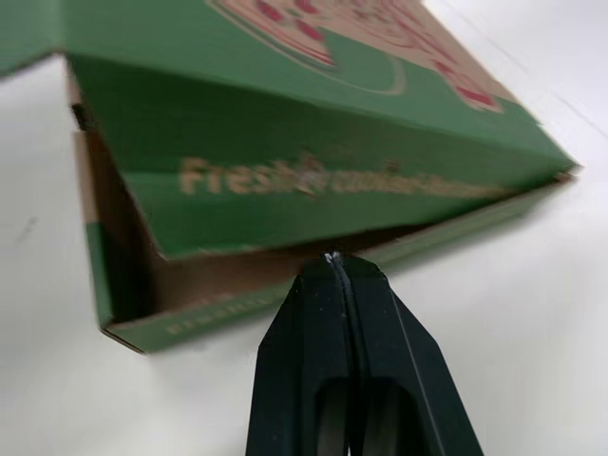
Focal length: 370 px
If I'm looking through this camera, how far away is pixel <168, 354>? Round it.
I'd estimate 7 in.
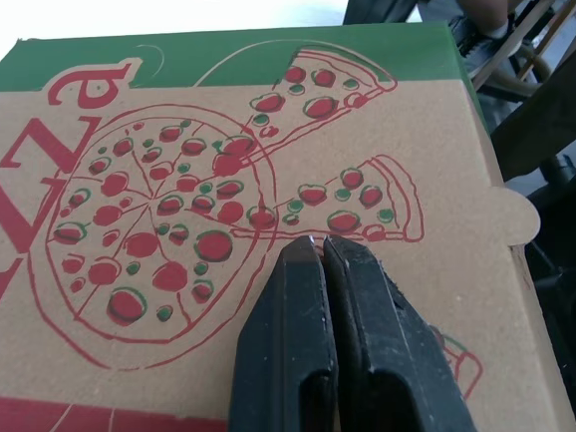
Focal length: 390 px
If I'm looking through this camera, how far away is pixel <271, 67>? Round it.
I'd estimate 6 in.
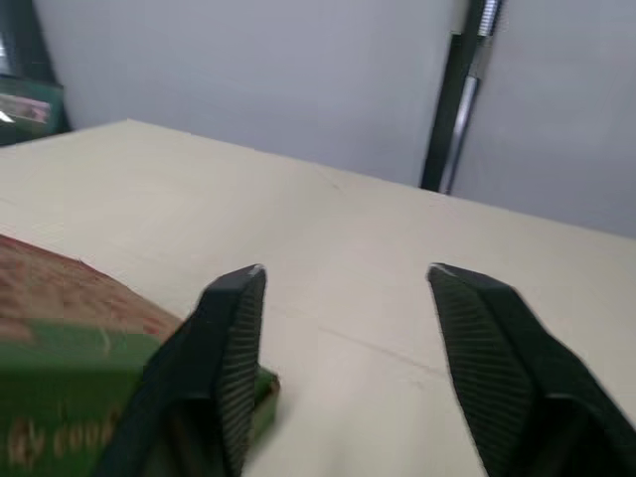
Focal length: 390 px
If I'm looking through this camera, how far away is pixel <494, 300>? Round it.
I'd estimate 3 in.
